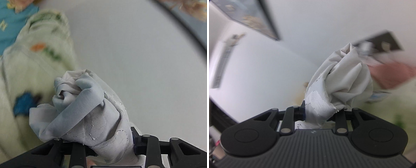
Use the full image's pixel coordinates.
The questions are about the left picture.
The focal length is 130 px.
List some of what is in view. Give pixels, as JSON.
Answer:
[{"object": "bunched pale grey garment", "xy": [73, 103]}]

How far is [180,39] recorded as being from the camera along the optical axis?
1.900 feet

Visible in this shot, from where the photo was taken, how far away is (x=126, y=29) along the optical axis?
732mm

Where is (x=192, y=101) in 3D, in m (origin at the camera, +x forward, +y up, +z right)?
(0.450, -0.064, 0.364)

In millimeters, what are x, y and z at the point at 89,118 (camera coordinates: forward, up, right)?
(98, -26, -11)

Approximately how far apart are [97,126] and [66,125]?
2.4cm

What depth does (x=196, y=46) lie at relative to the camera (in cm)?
53.2

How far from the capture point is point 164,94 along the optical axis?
50.7cm

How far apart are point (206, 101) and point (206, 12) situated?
2.037ft

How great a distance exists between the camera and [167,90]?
0.508m

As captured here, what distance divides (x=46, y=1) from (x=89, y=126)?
1.261 meters

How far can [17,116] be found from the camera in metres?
0.171

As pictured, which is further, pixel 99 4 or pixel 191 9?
pixel 99 4

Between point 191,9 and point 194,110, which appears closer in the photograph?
point 194,110

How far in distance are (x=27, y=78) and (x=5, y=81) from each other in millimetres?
45

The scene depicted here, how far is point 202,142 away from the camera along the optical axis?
0.367 metres

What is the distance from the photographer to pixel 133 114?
51.8 cm

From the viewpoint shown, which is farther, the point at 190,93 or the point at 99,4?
the point at 99,4
